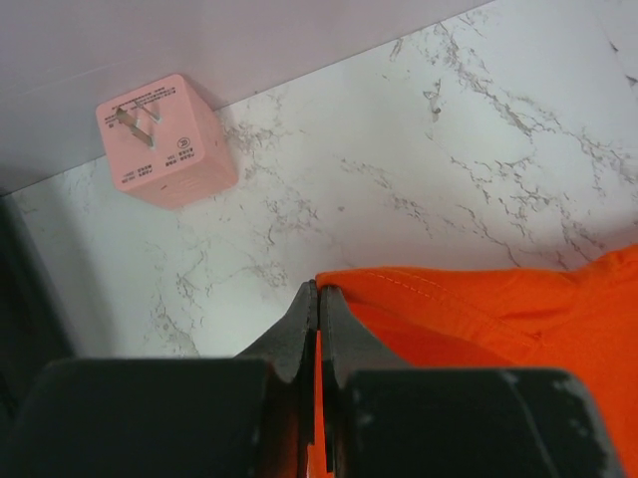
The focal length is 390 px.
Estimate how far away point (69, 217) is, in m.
0.30
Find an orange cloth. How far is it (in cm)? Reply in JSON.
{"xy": [572, 321], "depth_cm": 23.5}
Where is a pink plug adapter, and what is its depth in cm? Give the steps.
Position in the image: (162, 134)
Edges: (140, 87), (187, 203)
Size in pixels = √((187 − 140)² + (203 − 87)²) = 125 px
Physical size ≈ 7.9 cm
Distance from the camera = focal length × physical size ÷ size in pixels = 390 × 7.9 ÷ 125 = 24.6 cm
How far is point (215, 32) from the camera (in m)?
0.21
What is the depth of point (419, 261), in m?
0.27
